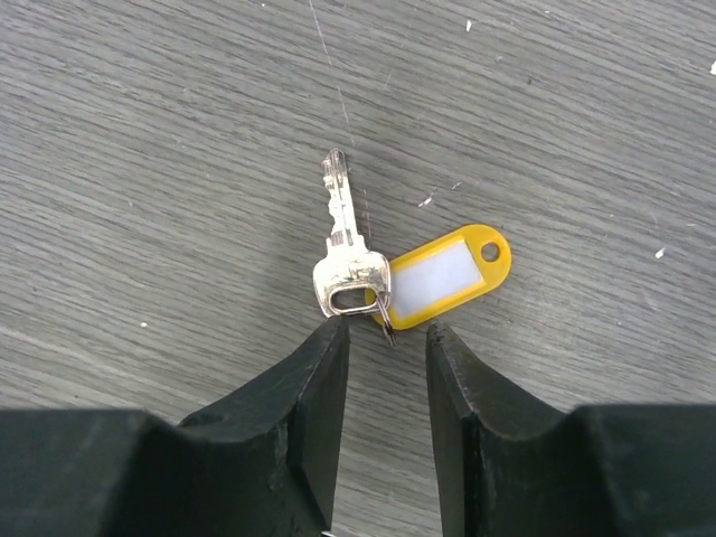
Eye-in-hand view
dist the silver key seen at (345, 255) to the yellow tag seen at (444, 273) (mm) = 32
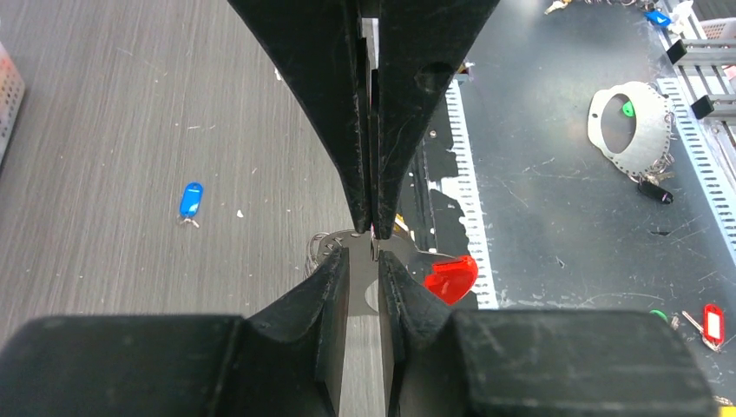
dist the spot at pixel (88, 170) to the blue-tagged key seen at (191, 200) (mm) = 151
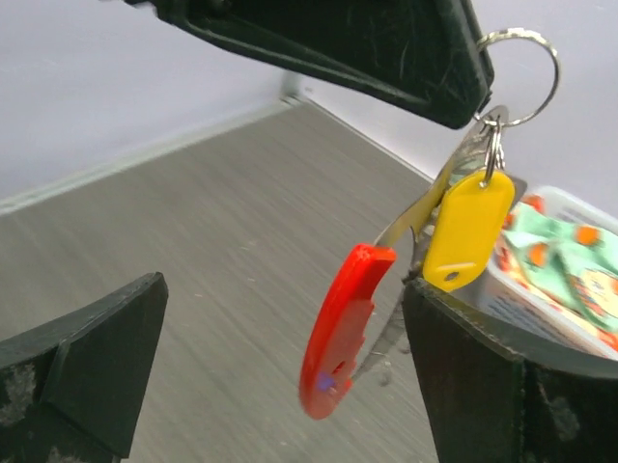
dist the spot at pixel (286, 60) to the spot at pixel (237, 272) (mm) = 468
